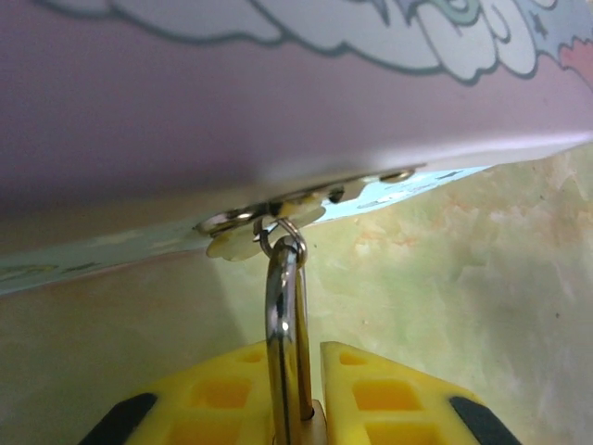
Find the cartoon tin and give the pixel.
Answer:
(279, 103)

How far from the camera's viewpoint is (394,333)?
0.130m

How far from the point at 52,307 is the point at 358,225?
0.095 meters

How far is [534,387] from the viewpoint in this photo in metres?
0.171

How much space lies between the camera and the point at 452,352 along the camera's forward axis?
0.145 metres

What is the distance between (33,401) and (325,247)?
85 millimetres

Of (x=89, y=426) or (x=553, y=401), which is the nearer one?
(x=89, y=426)

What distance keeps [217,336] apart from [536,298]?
17.8 cm

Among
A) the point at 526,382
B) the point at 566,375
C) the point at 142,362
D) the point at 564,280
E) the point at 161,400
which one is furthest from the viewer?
the point at 564,280

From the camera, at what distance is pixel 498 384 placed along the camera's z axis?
0.512 feet

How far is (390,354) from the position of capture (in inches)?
4.98

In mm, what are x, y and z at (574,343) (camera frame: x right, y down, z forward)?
(156, 68, 203)

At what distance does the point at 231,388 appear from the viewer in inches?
2.74

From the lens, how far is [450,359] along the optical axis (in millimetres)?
143

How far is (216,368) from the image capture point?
73mm

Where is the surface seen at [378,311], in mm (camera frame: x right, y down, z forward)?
(29, 32, 128)

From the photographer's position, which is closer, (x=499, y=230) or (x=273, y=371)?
(x=273, y=371)
